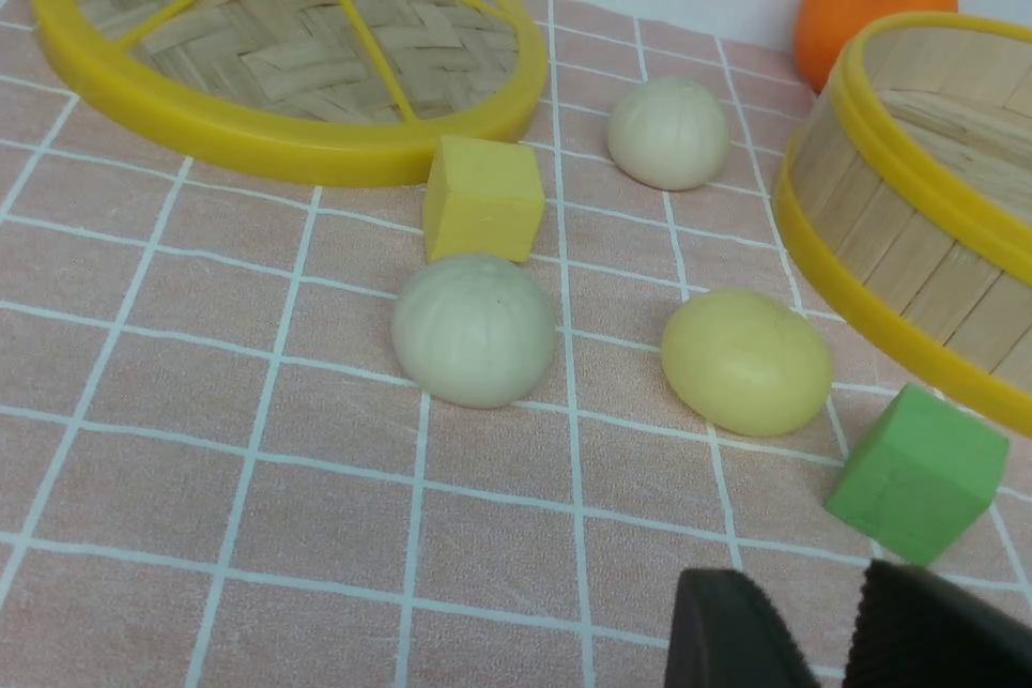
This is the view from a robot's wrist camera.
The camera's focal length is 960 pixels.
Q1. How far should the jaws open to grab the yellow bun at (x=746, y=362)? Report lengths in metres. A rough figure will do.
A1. approximately 0.06 m

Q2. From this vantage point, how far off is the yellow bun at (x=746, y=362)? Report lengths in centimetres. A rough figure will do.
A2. approximately 31 cm

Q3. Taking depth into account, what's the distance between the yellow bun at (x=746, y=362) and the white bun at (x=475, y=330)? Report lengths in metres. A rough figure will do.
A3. approximately 0.09 m

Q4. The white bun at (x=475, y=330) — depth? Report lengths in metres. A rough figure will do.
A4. approximately 0.29 m

